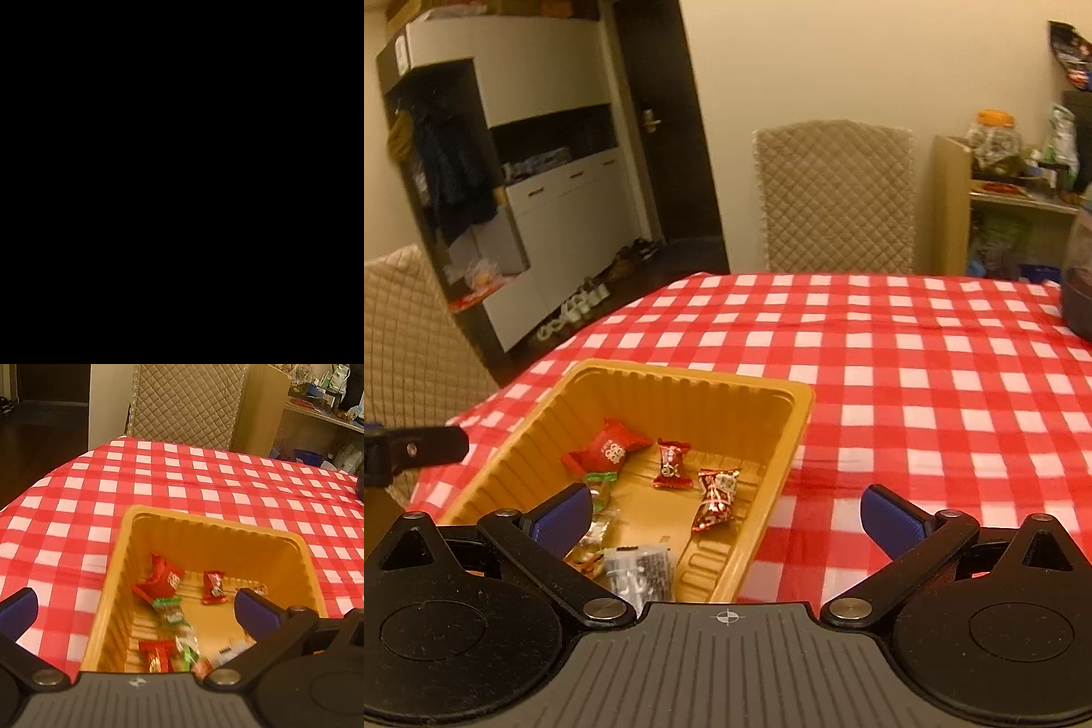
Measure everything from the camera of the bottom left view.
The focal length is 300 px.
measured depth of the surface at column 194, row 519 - 33 cm
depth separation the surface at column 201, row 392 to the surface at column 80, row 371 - 136 cm
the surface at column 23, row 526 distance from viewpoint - 35 cm
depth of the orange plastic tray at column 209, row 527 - 33 cm
